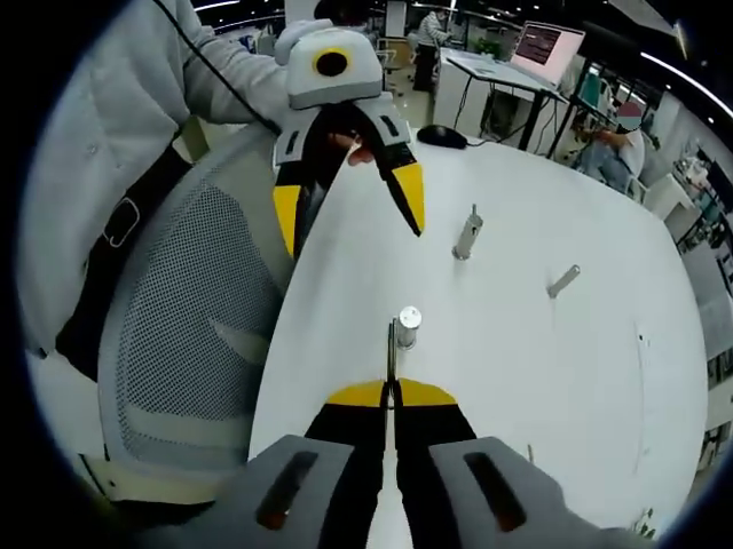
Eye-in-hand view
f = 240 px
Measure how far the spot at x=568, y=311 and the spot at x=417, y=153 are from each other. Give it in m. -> 0.388 m
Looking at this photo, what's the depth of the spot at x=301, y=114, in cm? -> 15.9 cm
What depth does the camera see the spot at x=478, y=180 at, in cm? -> 39.6 cm
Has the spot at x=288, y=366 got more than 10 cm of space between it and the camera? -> yes
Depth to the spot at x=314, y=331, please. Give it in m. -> 0.252 m
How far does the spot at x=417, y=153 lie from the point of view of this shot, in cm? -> 43.3 cm
